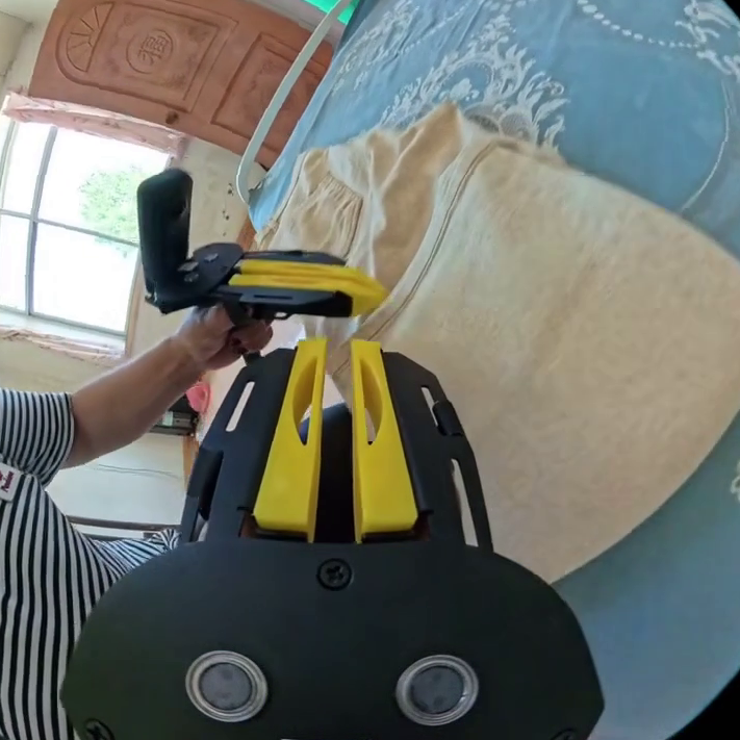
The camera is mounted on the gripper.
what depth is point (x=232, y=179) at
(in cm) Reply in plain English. Point (x=232, y=179) is at a depth of 288.2cm.
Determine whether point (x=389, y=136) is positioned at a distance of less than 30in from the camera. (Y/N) Y
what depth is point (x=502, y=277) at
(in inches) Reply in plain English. The camera sees point (x=502, y=277) at a depth of 8.8in.
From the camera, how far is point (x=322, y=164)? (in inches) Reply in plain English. Seen from the camera, point (x=322, y=164) lies at a depth of 19.3in.
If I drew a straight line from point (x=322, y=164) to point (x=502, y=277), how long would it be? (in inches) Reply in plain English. Point (x=322, y=164) and point (x=502, y=277) sit about 18.4in from each other.
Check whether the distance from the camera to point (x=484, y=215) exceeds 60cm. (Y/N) N
